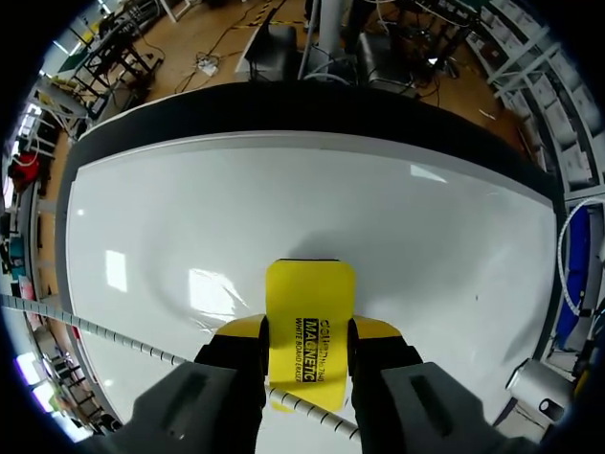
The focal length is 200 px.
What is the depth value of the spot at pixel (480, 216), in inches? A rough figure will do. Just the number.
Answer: 6
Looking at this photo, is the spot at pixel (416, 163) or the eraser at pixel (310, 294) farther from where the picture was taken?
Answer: spot at pixel (416, 163)
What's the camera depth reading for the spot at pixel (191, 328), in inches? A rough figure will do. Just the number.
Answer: 6
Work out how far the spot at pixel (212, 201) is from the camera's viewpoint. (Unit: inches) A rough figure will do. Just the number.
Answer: 6
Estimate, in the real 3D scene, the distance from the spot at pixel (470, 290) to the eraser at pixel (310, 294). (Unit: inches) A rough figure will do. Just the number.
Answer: 7
